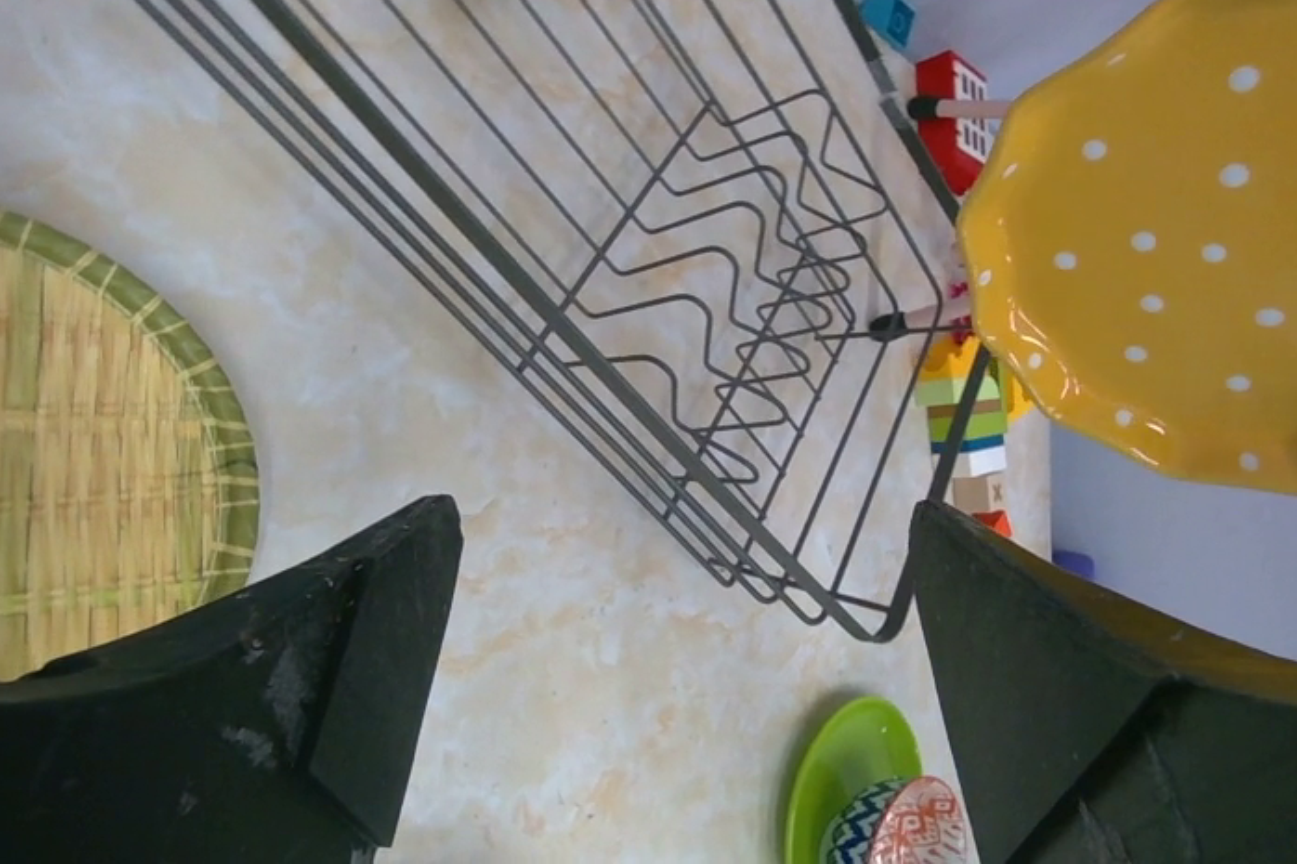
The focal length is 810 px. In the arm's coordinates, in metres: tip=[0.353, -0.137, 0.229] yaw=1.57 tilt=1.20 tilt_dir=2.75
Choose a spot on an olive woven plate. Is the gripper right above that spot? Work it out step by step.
Olive woven plate: pixel (71, 478)
Spot straight below the gripper: (281, 537)
Offset right in the image ≈ -0.067 m
Offset up in the image ≈ 0.017 m
Image right, in the arm's axes = (cos(yaw), sin(yaw)) = (cos(1.57), sin(1.57)) = (0.001, 1.000)
Image up, in the arm's axes = (-sin(yaw), cos(yaw)) = (-1.000, 0.001)
Move = offset right × image right + offset up × image up = -0.067 × (0.001, 1.000) + 0.017 × (-1.000, 0.001) = (-0.017, -0.067) m
New position = tip + move = (0.353, -0.137) + (-0.017, -0.067) = (0.336, -0.204) m
Length of the move = √((-0.017)² + (-0.067)²) = 0.069 m
Lined up (within 0.02 m)? 0.069 ≥ 0.02, so no
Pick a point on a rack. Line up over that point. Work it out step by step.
Rack: pixel (608, 177)
Spot straight below the gripper: (281, 537)
Offset right in the image ≈ 0.144 m
Offset up in the image ≈ 0.190 m
Image right, in the arm's axes = (cos(yaw), sin(yaw)) = (cos(1.57), sin(1.57)) = (0.001, 1.000)
Image up, in the arm's axes = (-sin(yaw), cos(yaw)) = (-1.000, 0.001)
Move = offset right × image right + offset up × image up = 0.144 × (0.001, 1.000) + 0.190 × (-1.000, 0.001) = (-0.190, 0.144) m
New position = tip + move = (0.353, -0.137) + (-0.190, 0.144) = (0.163, 0.007) m
Length of the move = √((-0.190)² + 0.144²) = 0.238 m
Already lined up (within 0.02 m)? 0.238 ≥ 0.02, so no
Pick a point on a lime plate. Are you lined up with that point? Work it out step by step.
Lime plate: pixel (859, 753)
Spot straight below the gripper: (281, 537)
Offset right in the image ≈ 0.374 m
Offset up in the image ≈ -0.134 m
Image right, in the arm's axes = (cos(yaw), sin(yaw)) = (cos(1.57), sin(1.57)) = (0.001, 1.000)
Image up, in the arm's axes = (-sin(yaw), cos(yaw)) = (-1.000, 0.001)
Move = offset right × image right + offset up × image up = 0.374 × (0.001, 1.000) + (-0.134) × (-1.000, 0.001) = (0.134, 0.374) m
New position = tip + move = (0.353, -0.137) + (0.134, 0.374) = (0.487, 0.237) m
Length of the move = √(0.134² + 0.374²) = 0.397 m
Lined up (within 0.02 m)? 0.397 ≥ 0.02, so no
